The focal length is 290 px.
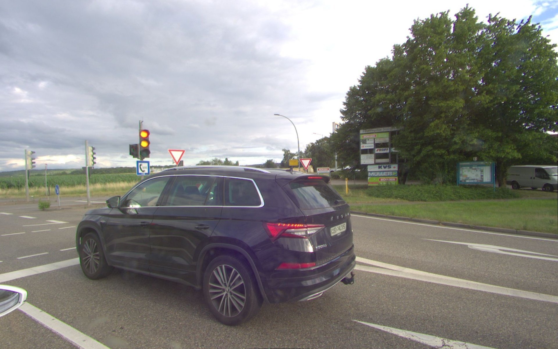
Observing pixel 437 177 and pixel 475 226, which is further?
pixel 437 177

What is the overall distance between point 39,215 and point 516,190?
3085 centimetres

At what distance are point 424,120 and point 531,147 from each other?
6452 millimetres

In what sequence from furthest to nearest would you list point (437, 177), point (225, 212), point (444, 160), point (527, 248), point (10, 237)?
point (437, 177), point (444, 160), point (10, 237), point (527, 248), point (225, 212)

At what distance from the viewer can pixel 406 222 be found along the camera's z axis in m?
10.2

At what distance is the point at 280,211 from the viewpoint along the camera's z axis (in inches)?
105

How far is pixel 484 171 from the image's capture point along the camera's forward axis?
62.3ft

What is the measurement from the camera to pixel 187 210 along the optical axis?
11.1ft

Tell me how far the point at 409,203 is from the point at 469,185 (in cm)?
670

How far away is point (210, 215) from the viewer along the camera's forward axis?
3171 mm

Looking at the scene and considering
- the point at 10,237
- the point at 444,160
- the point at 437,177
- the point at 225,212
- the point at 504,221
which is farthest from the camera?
the point at 437,177

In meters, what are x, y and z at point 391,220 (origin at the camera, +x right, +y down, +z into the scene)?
(4.16, 1.44, 10.57)

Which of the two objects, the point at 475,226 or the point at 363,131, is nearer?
the point at 475,226

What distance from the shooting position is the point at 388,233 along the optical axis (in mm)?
8012

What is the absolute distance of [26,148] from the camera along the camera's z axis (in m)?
21.1

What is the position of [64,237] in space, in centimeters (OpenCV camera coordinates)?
(-588, 151, 782)

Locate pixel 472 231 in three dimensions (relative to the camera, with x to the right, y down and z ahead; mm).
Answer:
(5712, 1466, 8430)

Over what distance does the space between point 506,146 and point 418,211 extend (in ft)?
34.5

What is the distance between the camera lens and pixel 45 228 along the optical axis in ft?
30.8

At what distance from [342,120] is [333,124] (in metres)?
25.0

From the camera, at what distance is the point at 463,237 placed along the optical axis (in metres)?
7.53

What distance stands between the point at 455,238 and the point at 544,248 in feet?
5.56

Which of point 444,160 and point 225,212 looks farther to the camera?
point 444,160
